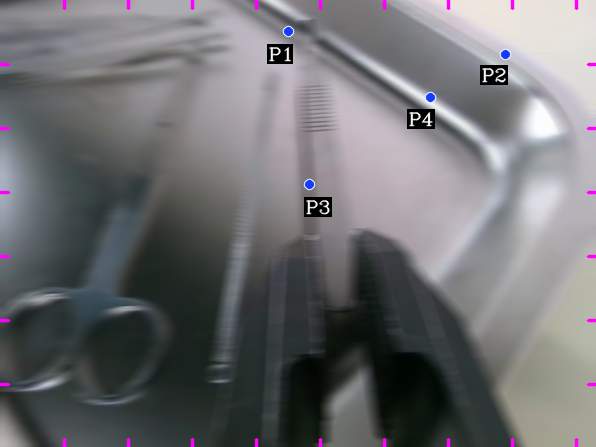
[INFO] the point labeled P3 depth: 0.11 metres
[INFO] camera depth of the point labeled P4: 0.15 metres
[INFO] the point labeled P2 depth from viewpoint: 0.14 metres
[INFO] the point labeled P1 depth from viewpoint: 0.17 metres
